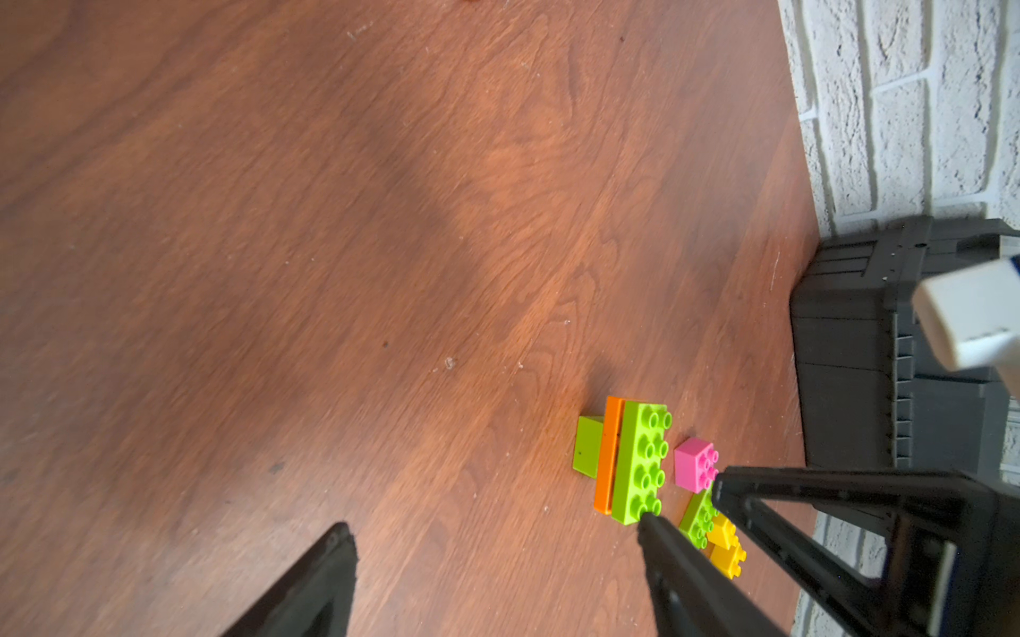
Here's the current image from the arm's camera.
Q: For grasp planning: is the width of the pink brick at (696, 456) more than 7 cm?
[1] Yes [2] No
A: 2
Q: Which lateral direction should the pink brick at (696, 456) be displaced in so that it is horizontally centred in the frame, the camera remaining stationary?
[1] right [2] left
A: 2
